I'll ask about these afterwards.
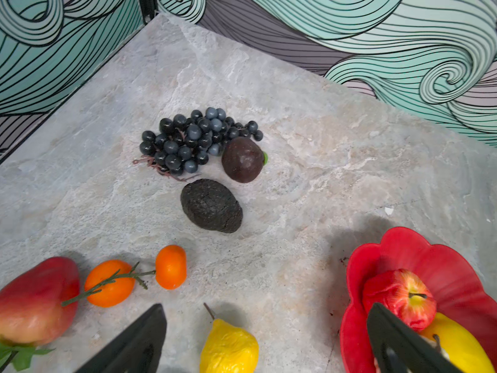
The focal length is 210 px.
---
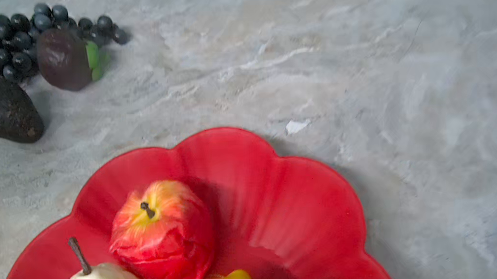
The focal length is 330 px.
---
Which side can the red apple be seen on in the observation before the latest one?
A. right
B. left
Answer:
A
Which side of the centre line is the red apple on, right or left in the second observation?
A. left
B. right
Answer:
A
